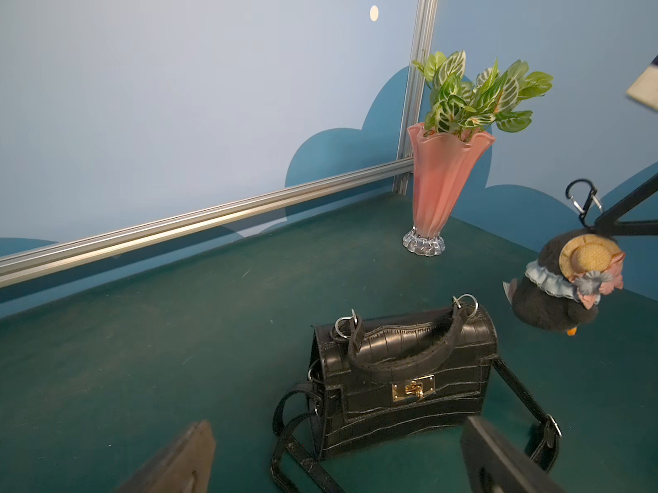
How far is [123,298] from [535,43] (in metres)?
0.804

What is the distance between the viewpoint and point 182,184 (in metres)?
0.500

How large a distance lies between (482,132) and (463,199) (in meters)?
0.275

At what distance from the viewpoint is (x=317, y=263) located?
50.1 cm

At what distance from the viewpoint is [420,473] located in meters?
0.256

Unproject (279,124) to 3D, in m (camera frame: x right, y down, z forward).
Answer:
(-0.095, -0.223, 0.552)

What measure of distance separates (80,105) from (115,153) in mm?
65

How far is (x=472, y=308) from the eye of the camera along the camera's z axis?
23.5cm

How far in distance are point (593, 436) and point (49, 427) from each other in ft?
1.888

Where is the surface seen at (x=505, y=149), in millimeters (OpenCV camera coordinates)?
(373, -191, 569)

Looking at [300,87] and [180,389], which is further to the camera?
[300,87]

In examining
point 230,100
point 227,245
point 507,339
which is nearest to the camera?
point 507,339

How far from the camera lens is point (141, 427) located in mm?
291

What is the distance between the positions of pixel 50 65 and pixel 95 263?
10.12 inches

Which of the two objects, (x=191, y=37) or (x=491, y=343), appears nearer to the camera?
(x=491, y=343)

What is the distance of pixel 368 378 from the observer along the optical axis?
196 millimetres

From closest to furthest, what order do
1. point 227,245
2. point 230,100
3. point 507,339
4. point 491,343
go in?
point 491,343
point 507,339
point 230,100
point 227,245

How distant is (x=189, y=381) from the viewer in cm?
32.9

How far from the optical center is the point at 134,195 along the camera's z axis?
46.8 centimetres

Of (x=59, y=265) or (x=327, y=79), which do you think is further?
(x=327, y=79)

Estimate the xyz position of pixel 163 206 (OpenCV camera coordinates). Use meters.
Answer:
(-0.287, -0.064, 0.497)

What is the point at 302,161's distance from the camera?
0.612 meters

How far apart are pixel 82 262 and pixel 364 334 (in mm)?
430
